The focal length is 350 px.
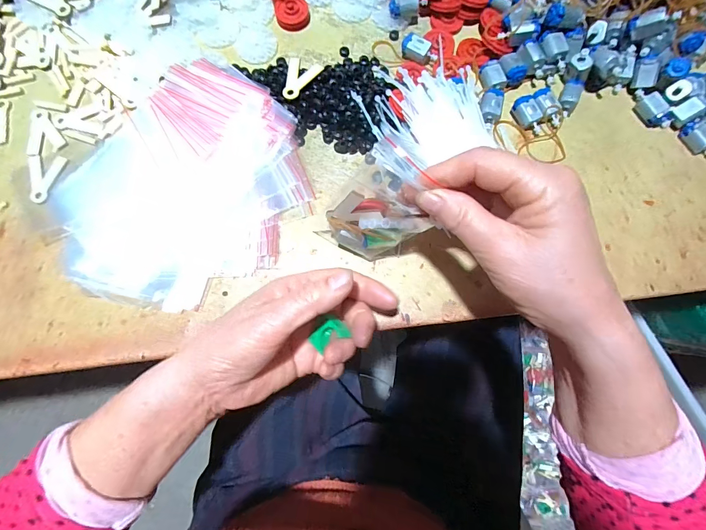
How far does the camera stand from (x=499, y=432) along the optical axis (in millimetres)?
439

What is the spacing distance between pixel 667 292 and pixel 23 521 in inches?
19.16

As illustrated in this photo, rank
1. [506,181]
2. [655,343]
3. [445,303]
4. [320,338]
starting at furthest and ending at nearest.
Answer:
[655,343]
[445,303]
[320,338]
[506,181]

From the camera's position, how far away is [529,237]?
179 millimetres

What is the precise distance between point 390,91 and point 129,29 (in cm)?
25.1

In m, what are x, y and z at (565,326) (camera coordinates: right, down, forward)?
(0.111, 0.032, 0.182)

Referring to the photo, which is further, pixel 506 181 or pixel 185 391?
pixel 185 391

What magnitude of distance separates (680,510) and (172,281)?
0.374m

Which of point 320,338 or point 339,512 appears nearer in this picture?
point 320,338

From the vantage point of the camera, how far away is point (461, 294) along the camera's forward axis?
29.2 cm

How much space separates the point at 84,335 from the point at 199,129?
7.68 inches

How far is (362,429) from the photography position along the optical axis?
39.6 centimetres

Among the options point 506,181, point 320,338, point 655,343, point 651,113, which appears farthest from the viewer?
point 655,343

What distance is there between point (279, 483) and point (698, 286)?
42.1 centimetres

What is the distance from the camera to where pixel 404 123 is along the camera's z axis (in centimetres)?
30.7

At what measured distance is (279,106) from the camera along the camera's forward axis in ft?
1.026

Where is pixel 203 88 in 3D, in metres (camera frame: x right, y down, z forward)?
(-0.134, -0.157, 0.312)

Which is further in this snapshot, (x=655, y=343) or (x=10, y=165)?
(x=655, y=343)

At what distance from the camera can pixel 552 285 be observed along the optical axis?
175 mm

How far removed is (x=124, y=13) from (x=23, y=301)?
275 mm

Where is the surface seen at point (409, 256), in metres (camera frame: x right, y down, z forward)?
(0.049, -0.007, 0.300)

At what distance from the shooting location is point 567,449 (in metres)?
0.237

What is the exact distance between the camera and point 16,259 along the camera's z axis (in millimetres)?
294
